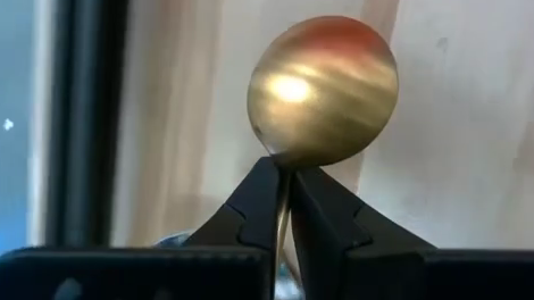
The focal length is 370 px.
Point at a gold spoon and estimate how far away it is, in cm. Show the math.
Pixel: (323, 92)
Edge pixels: (247, 89), (341, 160)
Apparent size = √((341 − 247)² + (160 − 89)²) = 118 px
Physical size ≈ 3.2 cm
Distance = focal length × physical size ÷ apparent size = 370 × 3.2 ÷ 118 = 10.0 cm
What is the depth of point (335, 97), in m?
0.092
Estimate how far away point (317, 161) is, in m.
0.098
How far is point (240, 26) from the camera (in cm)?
13.5
